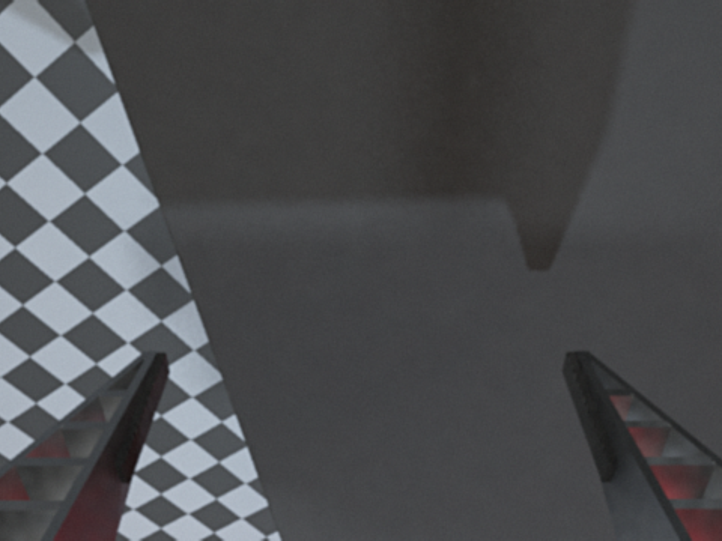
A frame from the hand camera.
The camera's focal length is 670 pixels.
How much is the distance from the spot at pixel <435, 215> to the spot at pixel <462, 448> (cm)? Round it. Leave out the unit.
Answer:
7
Please report the distance between the lens and the box at pixel <503, 242>. [cm] Round it. Leave out the unit.
Answer:
13
Of the spot at pixel <462, 448> and the spot at pixel <420, 39>, is the latter farther from the camera?
Answer:
Nope
what depth is the spot at pixel <309, 435> at
[cm] Round it. Leave out the unit.
Answer:
16
For the log: distance between the spot at pixel <420, 39> and the spot at pixel <515, 404> (cm)? Round it. Leave out the unit.
Answer:
9
Q: distance between the box at pixel <503, 242> and the spot at pixel <309, 435> (cm)? Round it. Leave out the unit.
Answer:
7
What's nearer the camera in this picture, the spot at pixel <3, 371> or the spot at pixel <674, 155>?
Answer:
spot at pixel <674, 155>
depth from camera for the spot at pixel <515, 404>
[cm] Round it. Leave out the unit.
Answer:
16
